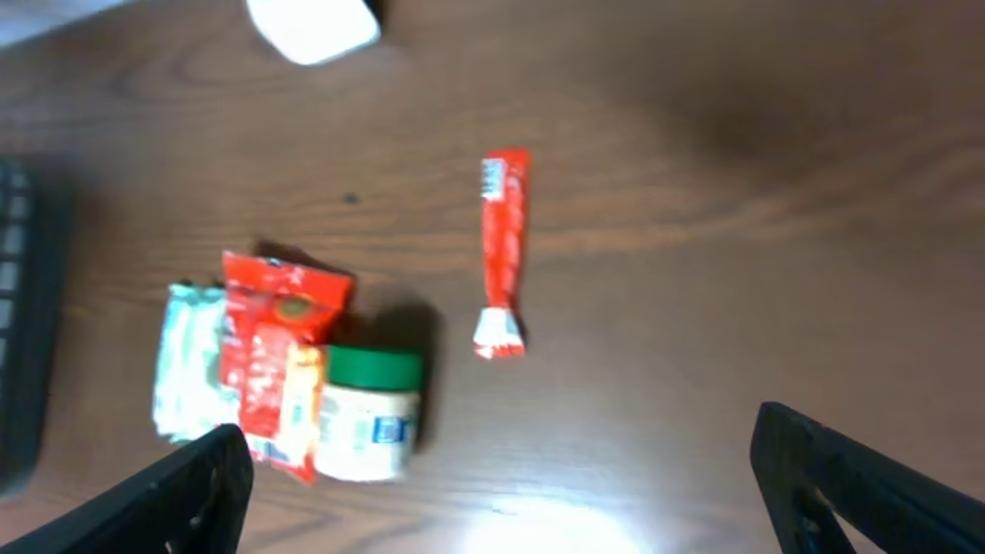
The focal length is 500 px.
<question>What's the fingertip-to-target distance if the target is the package seen at (196, 405) in inches?</question>
<answer>15.7</answer>
<question>Work out how far the red packet seen at (497, 339) is from the camera's viewpoint. I need it in inches.</question>
<answer>14.0</answer>
<question>Find the left/right offset of the red packet seen at (497, 339) relative to the tips of the gripper. I need it in inches. Use signs: + is right.</question>
<answer>0.2</answer>
